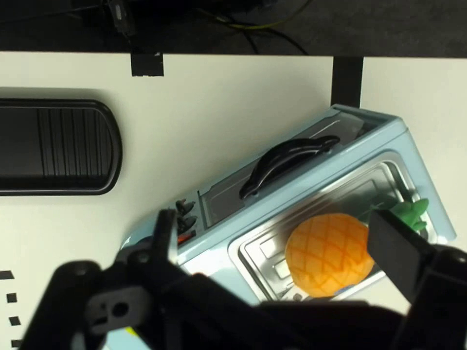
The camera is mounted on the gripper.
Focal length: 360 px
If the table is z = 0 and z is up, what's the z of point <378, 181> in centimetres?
around 19.2 centimeters
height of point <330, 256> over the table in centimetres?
around 24.8 centimeters
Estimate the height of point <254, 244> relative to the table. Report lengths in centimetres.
around 18.3 centimeters
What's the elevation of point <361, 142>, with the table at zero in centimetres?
around 19.4 centimeters
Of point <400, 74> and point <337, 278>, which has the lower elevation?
point <400, 74>
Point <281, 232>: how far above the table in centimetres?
around 18.4 centimeters
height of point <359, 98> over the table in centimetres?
around 0.0 centimeters
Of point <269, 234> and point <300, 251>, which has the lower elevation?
point <269, 234>
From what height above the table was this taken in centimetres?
around 57.4 centimeters
